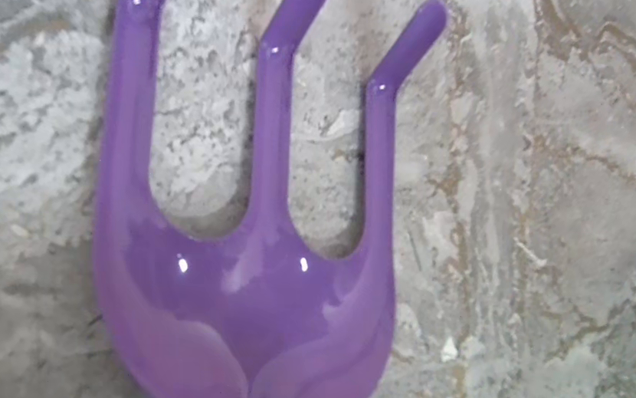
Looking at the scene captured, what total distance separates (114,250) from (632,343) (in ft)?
0.60

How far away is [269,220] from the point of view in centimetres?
10.8

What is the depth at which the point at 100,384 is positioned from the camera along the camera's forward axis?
0.09 m

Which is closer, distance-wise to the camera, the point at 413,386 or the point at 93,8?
the point at 93,8

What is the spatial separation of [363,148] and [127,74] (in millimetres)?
60

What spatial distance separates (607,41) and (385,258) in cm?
13.7

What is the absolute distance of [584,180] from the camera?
0.19 m

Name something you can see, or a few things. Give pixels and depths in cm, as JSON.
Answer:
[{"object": "hand rake", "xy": [250, 316], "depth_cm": 10.3}]

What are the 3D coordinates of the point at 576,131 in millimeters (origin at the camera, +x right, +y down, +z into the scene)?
(86, -21, 186)

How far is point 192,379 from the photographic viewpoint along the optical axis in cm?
9.3

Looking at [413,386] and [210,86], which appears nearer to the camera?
[210,86]

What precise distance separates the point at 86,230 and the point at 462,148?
0.344 ft

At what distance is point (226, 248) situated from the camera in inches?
4.05

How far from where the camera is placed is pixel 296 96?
4.73 inches

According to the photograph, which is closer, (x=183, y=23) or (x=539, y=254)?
(x=183, y=23)

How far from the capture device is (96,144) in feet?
0.30

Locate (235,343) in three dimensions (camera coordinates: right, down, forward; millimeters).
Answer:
(-17, 27, 100)

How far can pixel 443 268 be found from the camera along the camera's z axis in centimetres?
14.3
